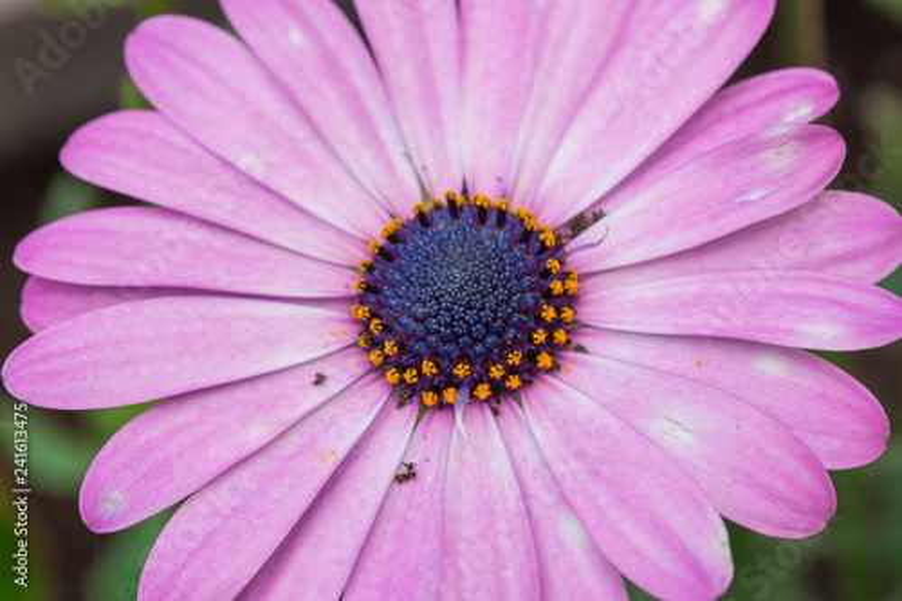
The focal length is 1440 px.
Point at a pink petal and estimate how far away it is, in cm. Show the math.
Pixel: (172, 257)
Endpoints: (20, 242), (352, 275)
Apparent size = √((352 - 20)² + (275 - 242)²) = 334 px
Physical size ≈ 2.3 cm
Distance = focal length · physical size / apparent size = 1440 · 2.3 / 334 = 9.9 cm
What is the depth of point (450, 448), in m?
0.095
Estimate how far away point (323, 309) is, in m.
0.105
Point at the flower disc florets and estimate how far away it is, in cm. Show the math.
Pixel: (464, 300)
Endpoints: (359, 340), (561, 264)
Apparent size = √((561 - 359)² + (340 - 264)²) = 216 px
Physical size ≈ 1.5 cm
Distance = focal length · physical size / apparent size = 1440 · 1.5 / 216 = 10.0 cm
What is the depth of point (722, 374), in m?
0.093
